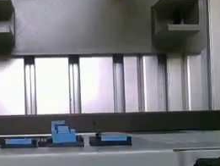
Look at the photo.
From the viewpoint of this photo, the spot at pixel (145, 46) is 303 millimetres away.
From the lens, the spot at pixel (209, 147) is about 129 millimetres away.
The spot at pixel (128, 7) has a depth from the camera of 301 millimetres.
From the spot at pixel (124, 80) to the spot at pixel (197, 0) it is 83 millimetres.
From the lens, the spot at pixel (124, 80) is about 297 millimetres away.
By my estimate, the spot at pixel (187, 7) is 287 millimetres from the camera.
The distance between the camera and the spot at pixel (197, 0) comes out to 275 millimetres.
